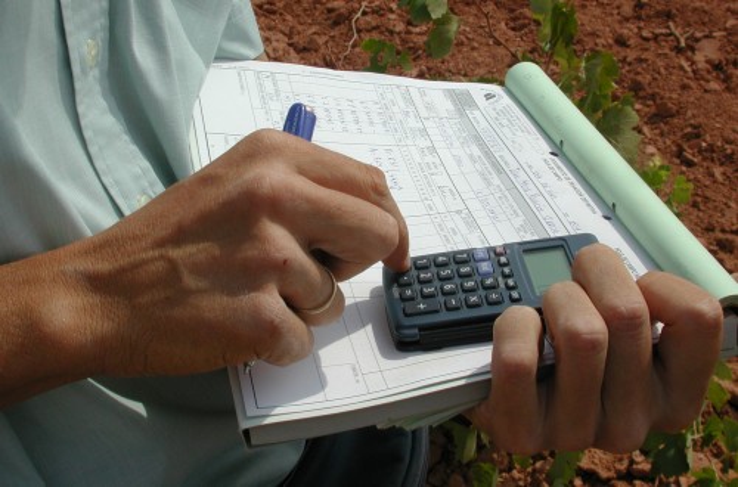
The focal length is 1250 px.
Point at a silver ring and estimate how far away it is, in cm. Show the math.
Location: (326, 301)
Edge pixels: (312, 313), (335, 281)
Size in the image = √((335 − 312)² + (313 − 281)²) = 39 px
Actual size ≈ 1.9 cm
Distance from the camera = focal length × actual size / size in the image = 1250 × 1.9 / 39 = 60.9 cm
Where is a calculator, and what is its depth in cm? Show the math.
Location: (473, 289)
Edge pixels: (388, 320), (595, 241)
Size in the image = √((595 − 388)² + (320 − 241)²) = 222 px
Actual size ≈ 11.1 cm
Distance from the camera = focal length × actual size / size in the image = 1250 × 11.1 / 222 = 62.5 cm
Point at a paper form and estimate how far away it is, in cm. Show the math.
Location: (437, 195)
Edge pixels: (264, 421), (473, 84)
Size in the image = √((473 − 264)² + (421 − 84)²) = 397 px
Actual size ≈ 22.4 cm
Distance from the camera = focal length × actual size / size in the image = 1250 × 22.4 / 397 = 70.5 cm
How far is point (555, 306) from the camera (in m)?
0.587
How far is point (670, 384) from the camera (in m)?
0.605
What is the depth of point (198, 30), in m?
0.750
